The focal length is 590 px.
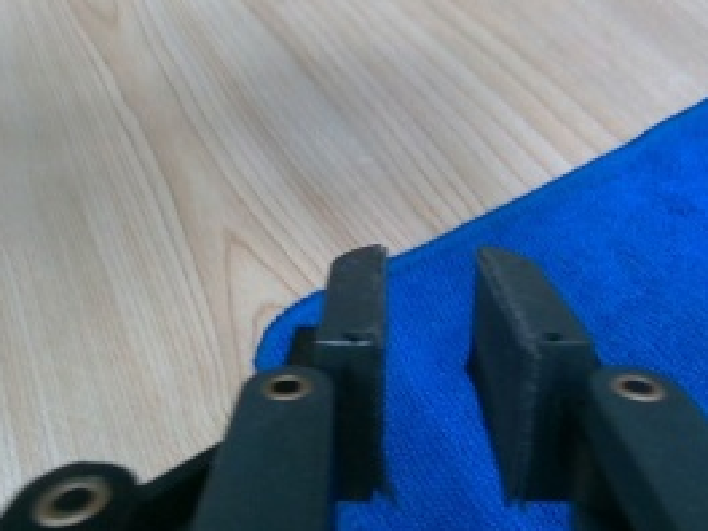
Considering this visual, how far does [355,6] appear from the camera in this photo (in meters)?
0.25

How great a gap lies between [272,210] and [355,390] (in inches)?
5.02

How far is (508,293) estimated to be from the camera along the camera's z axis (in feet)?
0.29

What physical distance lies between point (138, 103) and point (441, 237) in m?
0.14

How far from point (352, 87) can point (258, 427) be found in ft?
0.60

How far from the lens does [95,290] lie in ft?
0.61

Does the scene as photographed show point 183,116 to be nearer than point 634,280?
No

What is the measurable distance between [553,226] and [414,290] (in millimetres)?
49

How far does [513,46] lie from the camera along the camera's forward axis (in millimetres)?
229

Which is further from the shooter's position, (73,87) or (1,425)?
(73,87)

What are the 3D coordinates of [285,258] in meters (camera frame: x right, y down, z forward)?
(-0.021, -0.002, 0.184)

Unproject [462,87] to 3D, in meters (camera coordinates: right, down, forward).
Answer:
(0.042, -0.068, 0.219)

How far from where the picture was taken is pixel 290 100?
0.22m

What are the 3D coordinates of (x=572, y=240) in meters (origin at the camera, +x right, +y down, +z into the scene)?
(0.066, -0.008, 0.174)

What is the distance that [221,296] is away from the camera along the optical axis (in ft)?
0.59

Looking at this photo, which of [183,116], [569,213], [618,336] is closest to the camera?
[618,336]

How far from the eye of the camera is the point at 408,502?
0.454 feet

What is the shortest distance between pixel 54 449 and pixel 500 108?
0.584 ft

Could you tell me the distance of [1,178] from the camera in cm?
21.7

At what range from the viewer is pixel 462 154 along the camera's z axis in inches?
7.89

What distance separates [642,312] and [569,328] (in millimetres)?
96

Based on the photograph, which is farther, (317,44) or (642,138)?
(317,44)

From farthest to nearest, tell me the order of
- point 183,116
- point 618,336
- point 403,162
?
point 183,116 → point 403,162 → point 618,336
